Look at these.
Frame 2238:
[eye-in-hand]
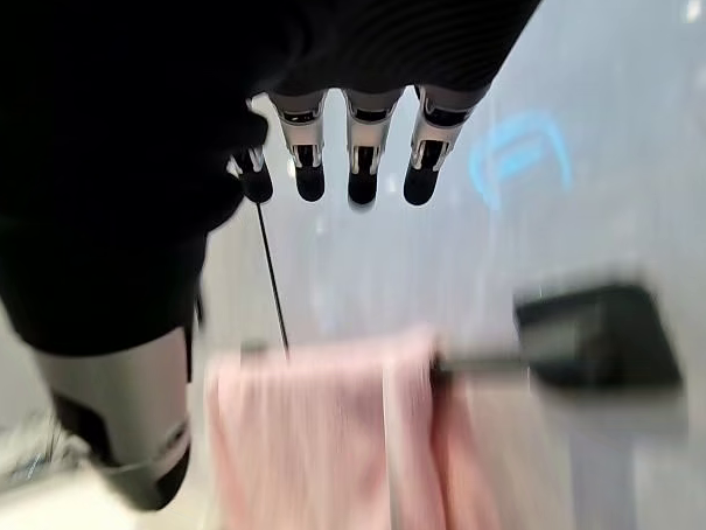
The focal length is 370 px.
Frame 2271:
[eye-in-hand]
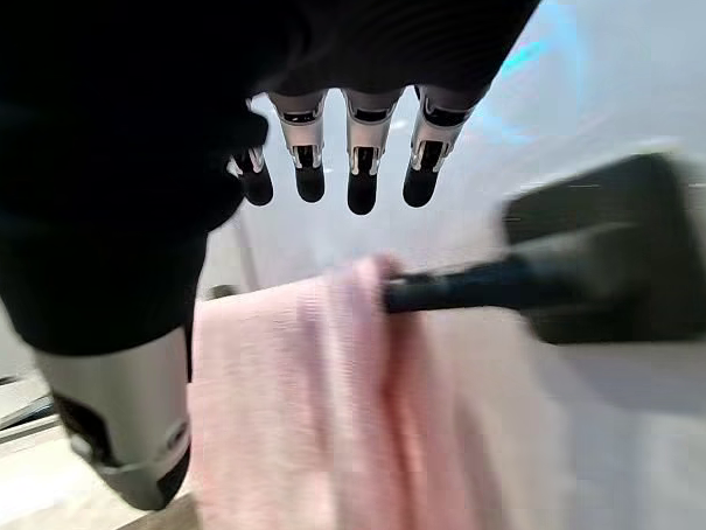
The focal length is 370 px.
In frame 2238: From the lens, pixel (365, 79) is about 7.9 centimeters away.
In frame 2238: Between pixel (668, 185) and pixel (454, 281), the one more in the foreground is pixel (668, 185).
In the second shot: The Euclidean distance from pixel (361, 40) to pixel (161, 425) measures 8.2 centimeters.
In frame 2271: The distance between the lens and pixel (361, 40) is 7.0 centimeters.
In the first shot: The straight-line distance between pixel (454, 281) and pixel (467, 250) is 2.5 centimeters.
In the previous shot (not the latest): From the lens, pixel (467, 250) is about 27.3 centimeters away.
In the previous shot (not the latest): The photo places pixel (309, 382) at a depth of 31.7 centimeters.
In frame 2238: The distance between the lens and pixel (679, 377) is 18.8 centimeters.
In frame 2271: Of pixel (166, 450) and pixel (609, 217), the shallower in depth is pixel (166, 450).
